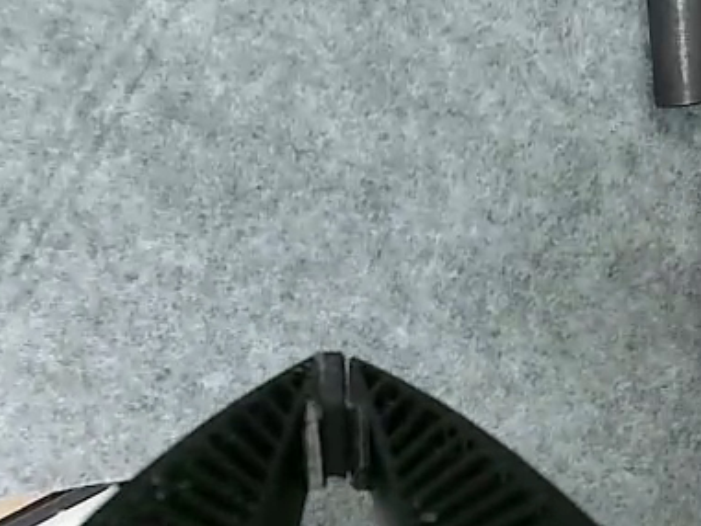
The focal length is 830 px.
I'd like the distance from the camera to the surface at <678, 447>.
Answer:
0.245 m
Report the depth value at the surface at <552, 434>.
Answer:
0.239 m
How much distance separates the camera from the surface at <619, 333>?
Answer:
0.235 m
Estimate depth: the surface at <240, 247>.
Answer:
0.218 m
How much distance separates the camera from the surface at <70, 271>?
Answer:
0.216 m
